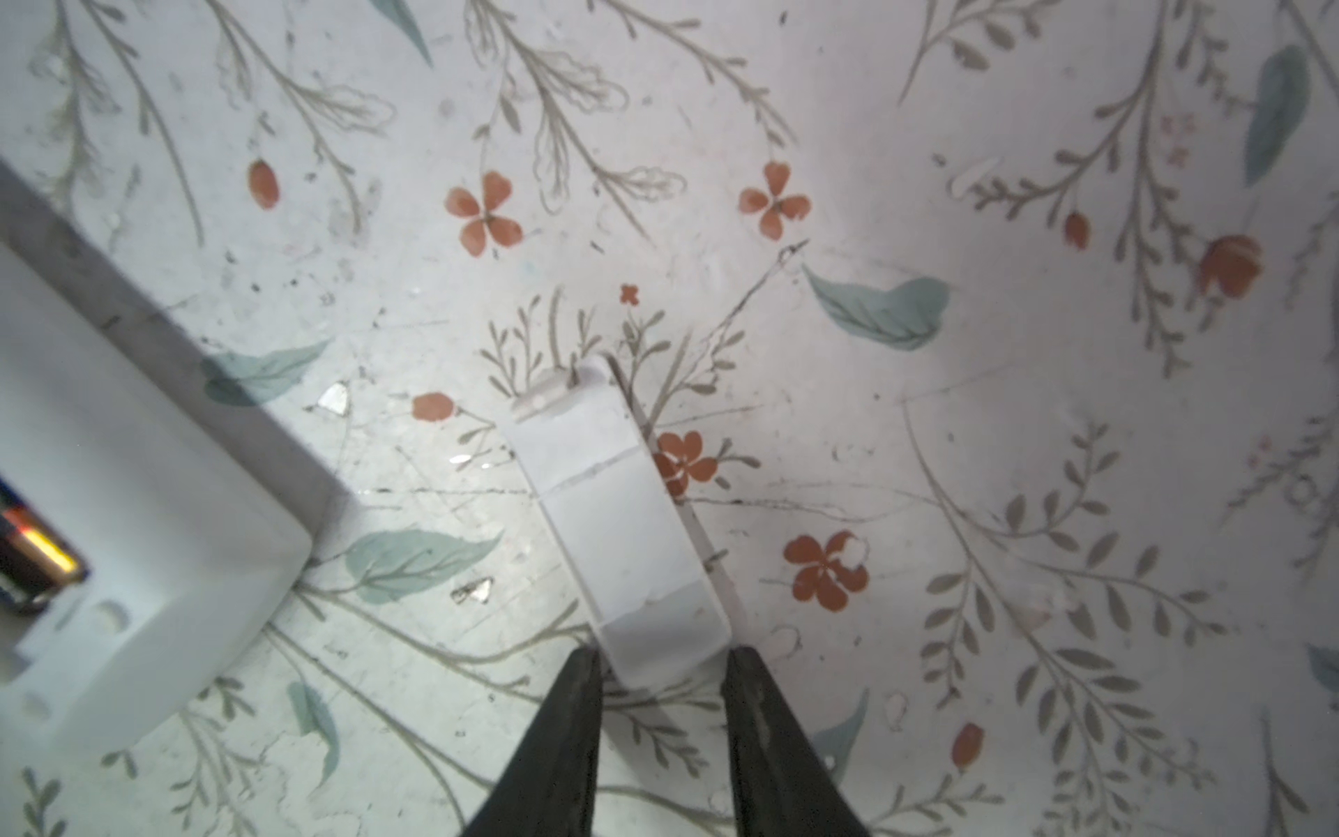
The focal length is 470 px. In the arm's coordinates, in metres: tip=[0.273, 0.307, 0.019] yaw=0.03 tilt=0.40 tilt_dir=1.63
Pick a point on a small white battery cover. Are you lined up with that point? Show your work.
Small white battery cover: at (623, 522)
Spot straight below the gripper: (659, 666)
Offset right in the picture ≈ -0.008 m
Offset up in the picture ≈ 0.029 m
Picture right, in the arm's axes = (cos(yaw), sin(yaw)) = (cos(0.03), sin(0.03)) = (1.000, 0.030)
Picture up, in the arm's axes = (-sin(yaw), cos(yaw)) = (-0.030, 1.000)
Move = offset right × picture right + offset up × picture up = -0.008 × (1.000, 0.030) + 0.029 × (-0.030, 1.000) = (-0.009, 0.029) m
Goal = tip + move = (0.273, 0.307) + (-0.009, 0.029) = (0.264, 0.336) m
Distance to move = √((-0.009)² + 0.029²) = 0.030 m
Lined up (within 0.02 m)? 0.030 ≥ 0.02, so no
